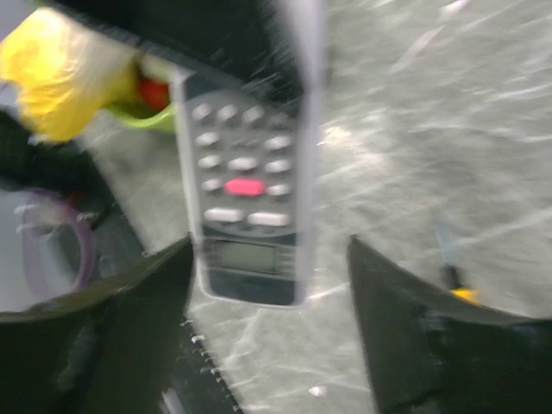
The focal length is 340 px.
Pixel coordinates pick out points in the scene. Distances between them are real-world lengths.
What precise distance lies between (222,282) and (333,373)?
20.3cm

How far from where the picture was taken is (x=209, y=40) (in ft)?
0.349

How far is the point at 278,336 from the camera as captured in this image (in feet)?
1.075

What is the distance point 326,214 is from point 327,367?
0.461 feet

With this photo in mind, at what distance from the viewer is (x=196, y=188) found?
0.455 feet

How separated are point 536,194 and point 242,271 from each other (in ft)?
0.836

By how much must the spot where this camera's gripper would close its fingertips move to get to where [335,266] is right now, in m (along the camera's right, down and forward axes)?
(0.056, 0.039, 0.171)

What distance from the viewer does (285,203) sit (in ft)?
0.437

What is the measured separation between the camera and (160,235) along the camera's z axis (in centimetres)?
41.3

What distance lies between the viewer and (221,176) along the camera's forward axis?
0.134 metres

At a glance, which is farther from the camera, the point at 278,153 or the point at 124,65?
the point at 124,65

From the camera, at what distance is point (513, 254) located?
266 millimetres

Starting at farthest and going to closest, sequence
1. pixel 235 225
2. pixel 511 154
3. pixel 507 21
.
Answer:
pixel 507 21, pixel 511 154, pixel 235 225

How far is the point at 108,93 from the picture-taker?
0.357 metres

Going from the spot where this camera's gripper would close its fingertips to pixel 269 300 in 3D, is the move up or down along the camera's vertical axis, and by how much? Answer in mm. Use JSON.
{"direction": "down", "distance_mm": 23}

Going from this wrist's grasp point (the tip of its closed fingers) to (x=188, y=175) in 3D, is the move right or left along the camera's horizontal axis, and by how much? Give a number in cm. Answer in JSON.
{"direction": "left", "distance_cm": 3.3}

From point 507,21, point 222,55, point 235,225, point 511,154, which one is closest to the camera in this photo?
point 222,55

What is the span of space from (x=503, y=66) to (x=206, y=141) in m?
0.298

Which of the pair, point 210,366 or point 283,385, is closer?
point 283,385

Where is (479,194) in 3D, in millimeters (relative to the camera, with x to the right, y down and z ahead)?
(166, -9, 284)

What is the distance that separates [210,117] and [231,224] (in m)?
0.043

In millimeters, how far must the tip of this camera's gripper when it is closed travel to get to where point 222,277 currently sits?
25

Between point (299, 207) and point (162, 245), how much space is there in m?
0.318

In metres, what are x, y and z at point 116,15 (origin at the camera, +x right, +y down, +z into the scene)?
(-0.050, -0.058, 0.102)

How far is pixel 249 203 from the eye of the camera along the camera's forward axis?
0.136 metres

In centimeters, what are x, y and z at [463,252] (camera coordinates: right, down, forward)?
(15.0, 3.9, 28.0)

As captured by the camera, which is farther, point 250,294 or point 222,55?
point 250,294
